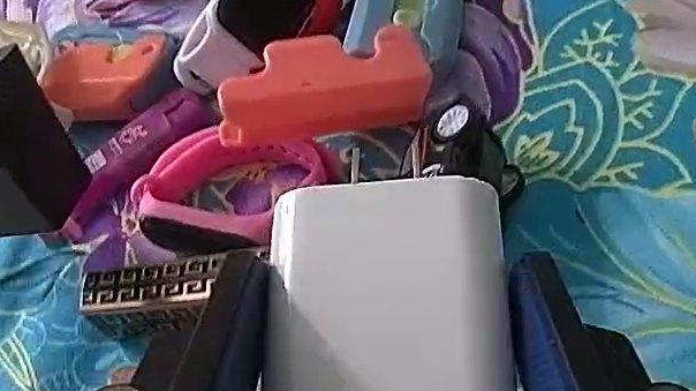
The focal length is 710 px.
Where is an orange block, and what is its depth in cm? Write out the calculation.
Pixel: (311, 90)
Edge pixels: (220, 100), (430, 68)
Span in pixels = √((430 − 220)² + (100 − 68)²) = 212 px
Physical span ≈ 6.9 cm
Distance = focal length × physical span ÷ span in pixels = 710 × 6.9 ÷ 212 = 23.1 cm
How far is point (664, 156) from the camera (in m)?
0.208
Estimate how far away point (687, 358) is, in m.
0.163
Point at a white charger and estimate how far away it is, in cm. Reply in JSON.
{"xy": [387, 277], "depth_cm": 11.0}
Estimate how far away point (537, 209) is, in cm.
20.7
